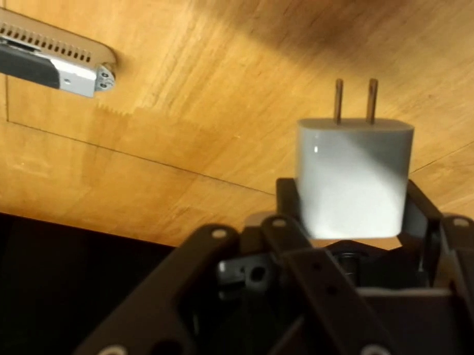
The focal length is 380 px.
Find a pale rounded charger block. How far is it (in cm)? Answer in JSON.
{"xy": [354, 152], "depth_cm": 13.8}
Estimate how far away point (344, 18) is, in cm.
19.6
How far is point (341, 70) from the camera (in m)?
0.228
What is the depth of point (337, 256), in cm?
51.8
